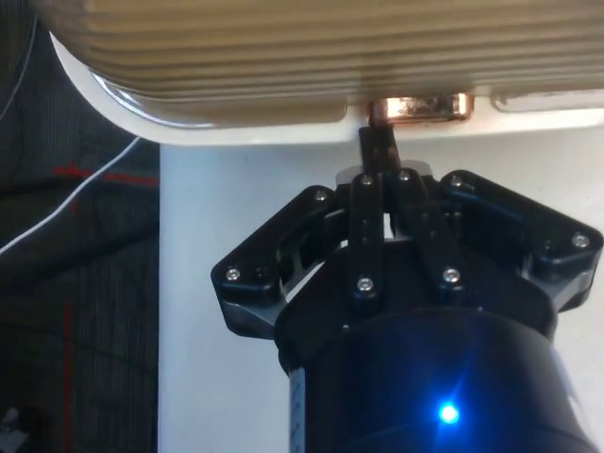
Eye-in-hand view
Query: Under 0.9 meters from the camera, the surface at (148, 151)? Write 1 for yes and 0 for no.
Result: 0
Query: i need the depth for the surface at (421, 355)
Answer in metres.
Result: 0.118
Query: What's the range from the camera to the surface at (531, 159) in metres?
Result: 0.390
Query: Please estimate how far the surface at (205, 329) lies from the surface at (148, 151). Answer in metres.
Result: 0.861
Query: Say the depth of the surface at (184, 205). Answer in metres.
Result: 0.440
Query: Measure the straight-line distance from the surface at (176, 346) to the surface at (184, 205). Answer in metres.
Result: 0.117
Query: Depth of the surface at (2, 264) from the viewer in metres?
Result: 1.222
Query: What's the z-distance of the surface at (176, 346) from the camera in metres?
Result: 0.467
